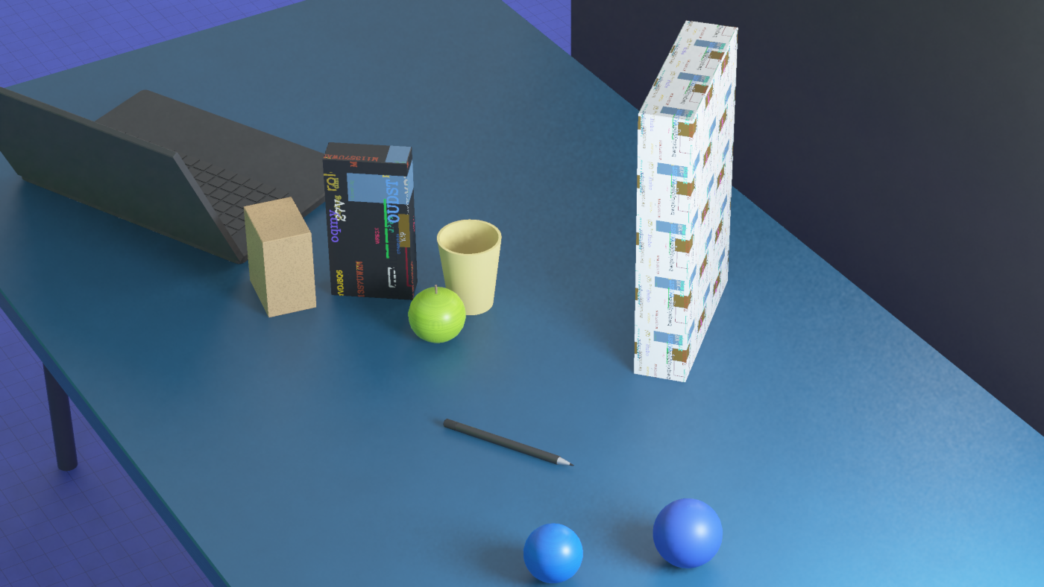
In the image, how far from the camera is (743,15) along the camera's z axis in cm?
333.8

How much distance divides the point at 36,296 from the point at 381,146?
427 millimetres

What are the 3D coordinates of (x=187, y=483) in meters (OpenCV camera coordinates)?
(-0.336, 0.190, 2.658)

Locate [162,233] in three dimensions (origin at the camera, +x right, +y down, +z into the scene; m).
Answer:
(-0.409, -0.068, 3.020)

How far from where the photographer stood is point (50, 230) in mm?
3034

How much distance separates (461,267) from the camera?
9.329ft

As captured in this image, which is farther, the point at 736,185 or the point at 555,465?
the point at 736,185

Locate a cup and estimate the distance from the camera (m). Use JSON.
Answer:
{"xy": [470, 262], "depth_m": 2.837}

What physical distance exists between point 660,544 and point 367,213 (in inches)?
21.83

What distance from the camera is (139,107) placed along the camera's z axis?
3232 millimetres

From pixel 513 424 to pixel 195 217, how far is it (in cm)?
45.7

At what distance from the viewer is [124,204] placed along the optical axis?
3.01 meters

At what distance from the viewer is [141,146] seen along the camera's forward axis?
2.82 m

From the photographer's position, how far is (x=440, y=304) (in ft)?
9.23

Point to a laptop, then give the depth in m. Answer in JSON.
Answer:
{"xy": [159, 172], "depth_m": 2.857}

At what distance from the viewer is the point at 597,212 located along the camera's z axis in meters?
3.05

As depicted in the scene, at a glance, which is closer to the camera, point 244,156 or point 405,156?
point 405,156

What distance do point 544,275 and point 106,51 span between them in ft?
6.03

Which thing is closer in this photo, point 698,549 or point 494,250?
point 698,549
